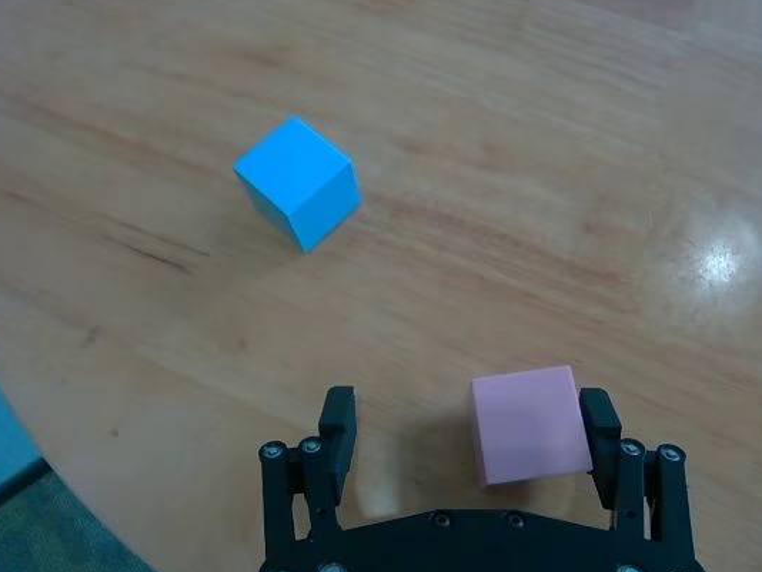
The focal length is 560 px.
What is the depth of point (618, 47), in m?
0.257
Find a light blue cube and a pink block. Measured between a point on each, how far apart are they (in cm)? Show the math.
Light blue cube: pixel (297, 177), depth ≈ 19.4 cm
Pink block: pixel (528, 421), depth ≈ 15.7 cm
Offset across the image ≈ 10.5 cm
Depth offset = 19.4 − 15.7 = 3.7 cm
Distance = √(offset across the image² + depth offset²) = √(10.5² + 3.7²) = 11.1 cm
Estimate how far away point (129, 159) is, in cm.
23.3
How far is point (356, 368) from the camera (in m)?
0.198
